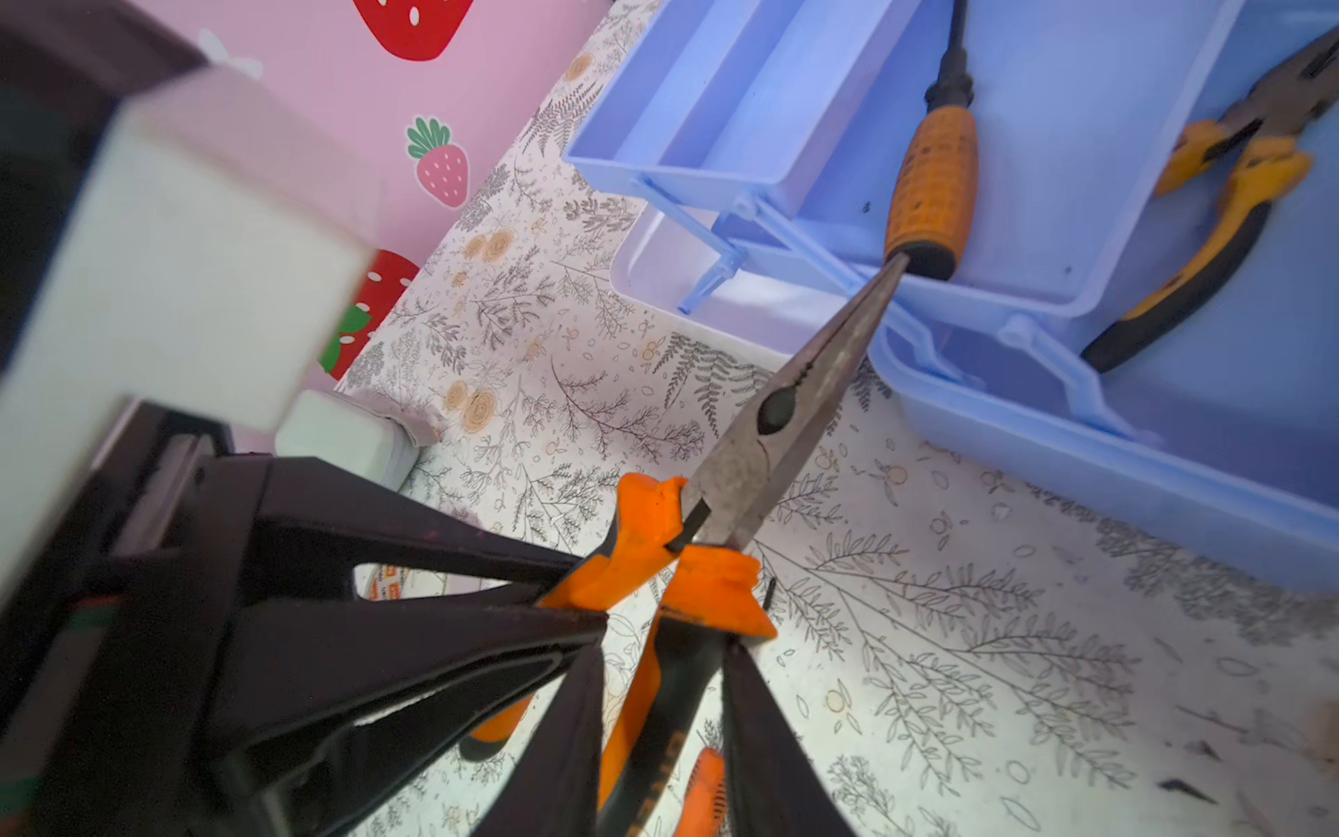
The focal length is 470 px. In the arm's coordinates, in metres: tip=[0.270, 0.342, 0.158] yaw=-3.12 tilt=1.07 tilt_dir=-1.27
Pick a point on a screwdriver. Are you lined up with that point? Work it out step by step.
Screwdriver: at (932, 210)
Spot straight below the gripper: (661, 675)
Gap right in the picture ≈ 0.083 m
Gap up in the picture ≈ 0.122 m
Picture right, in the arm's axes = (cos(yaw), sin(yaw)) = (cos(-3.12), sin(-3.12)) = (-1.000, -0.022)
Picture up, in the arm's axes = (-sin(yaw), cos(yaw)) = (0.022, -1.000)
Move = gap right × picture right + gap up × picture up = 0.083 × (-1.000, -0.022) + 0.122 × (0.022, -1.000) = (-0.080, -0.124) m
New position = tip + move = (0.270, 0.342) + (-0.080, -0.124) = (0.190, 0.218) m
Distance to move = √((-0.080)² + (-0.124)²) = 0.148 m
Lined up (within 0.02 m)? 0.148 ≥ 0.02, so no
